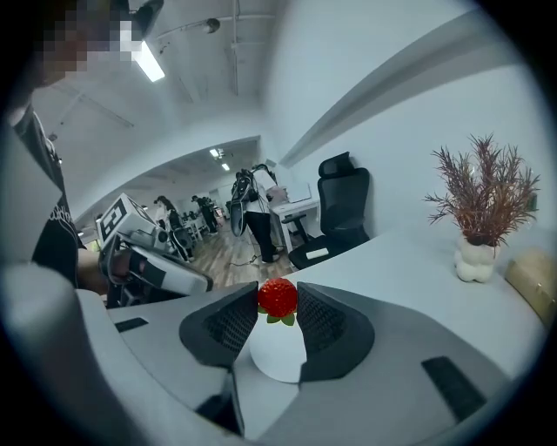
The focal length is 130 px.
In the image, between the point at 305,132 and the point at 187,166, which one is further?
the point at 187,166

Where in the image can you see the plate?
[277, 353]

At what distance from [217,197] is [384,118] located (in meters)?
4.672

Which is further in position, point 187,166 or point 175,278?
point 187,166

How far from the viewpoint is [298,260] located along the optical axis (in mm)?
988

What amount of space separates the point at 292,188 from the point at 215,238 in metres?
3.373

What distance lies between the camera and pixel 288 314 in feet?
0.313

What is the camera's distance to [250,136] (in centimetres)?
223.1

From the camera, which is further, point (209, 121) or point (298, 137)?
point (209, 121)

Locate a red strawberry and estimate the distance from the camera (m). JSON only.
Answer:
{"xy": [277, 299], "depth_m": 0.099}

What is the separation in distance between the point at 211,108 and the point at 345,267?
3187 millimetres

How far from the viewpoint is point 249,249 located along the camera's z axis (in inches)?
101.82

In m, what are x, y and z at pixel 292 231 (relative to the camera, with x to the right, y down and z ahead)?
(0.286, 0.202, 2.610)

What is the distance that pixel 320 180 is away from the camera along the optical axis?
120.7 cm

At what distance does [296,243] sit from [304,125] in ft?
5.681

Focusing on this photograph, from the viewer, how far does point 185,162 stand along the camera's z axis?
3.674m

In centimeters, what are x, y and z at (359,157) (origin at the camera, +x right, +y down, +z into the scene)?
(60.4, -47.6, 83.0)

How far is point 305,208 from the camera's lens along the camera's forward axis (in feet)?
4.937

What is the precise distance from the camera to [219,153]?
3810 millimetres
